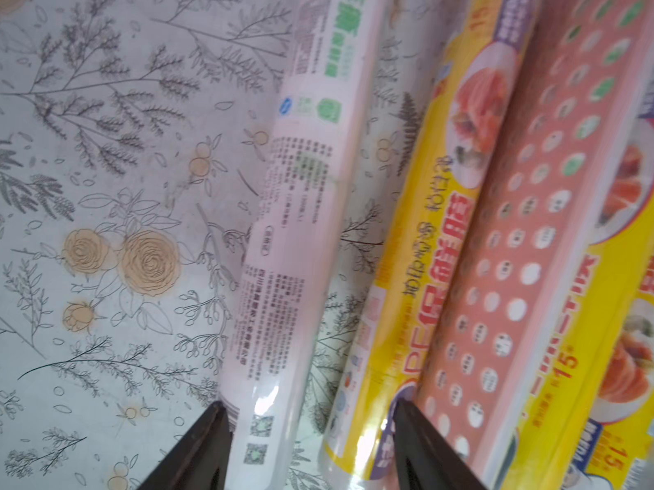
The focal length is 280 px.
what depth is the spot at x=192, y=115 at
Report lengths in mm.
I'd say 167 millimetres.

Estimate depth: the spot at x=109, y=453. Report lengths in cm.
The camera is 16.7 centimetres from the spot at x=109, y=453.

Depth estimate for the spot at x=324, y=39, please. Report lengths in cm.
The camera is 13.1 centimetres from the spot at x=324, y=39.

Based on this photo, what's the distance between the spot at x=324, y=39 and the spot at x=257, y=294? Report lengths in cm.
Best guess: 11.7 centimetres.

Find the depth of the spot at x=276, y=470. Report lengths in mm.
About 134 millimetres.

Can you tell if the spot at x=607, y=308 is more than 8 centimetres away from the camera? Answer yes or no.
Yes.

